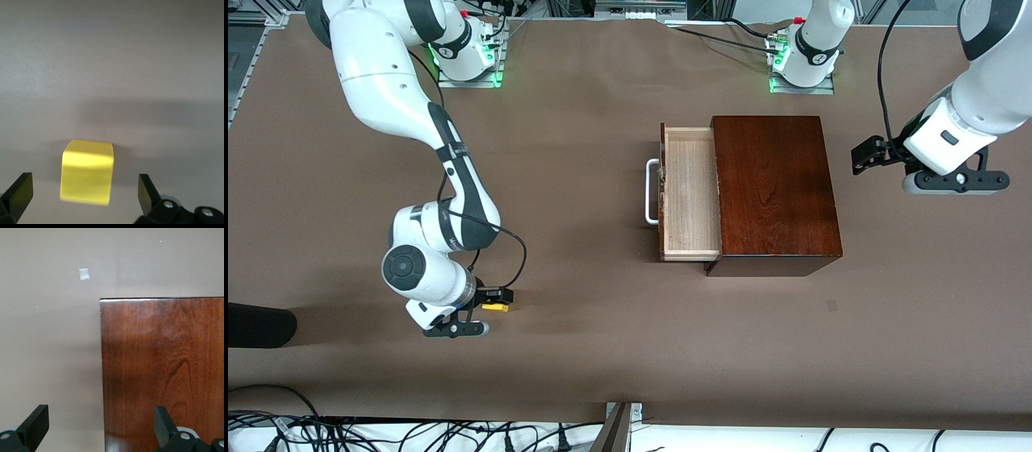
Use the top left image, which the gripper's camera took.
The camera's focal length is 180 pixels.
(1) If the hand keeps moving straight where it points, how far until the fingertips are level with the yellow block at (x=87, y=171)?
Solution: 5 mm
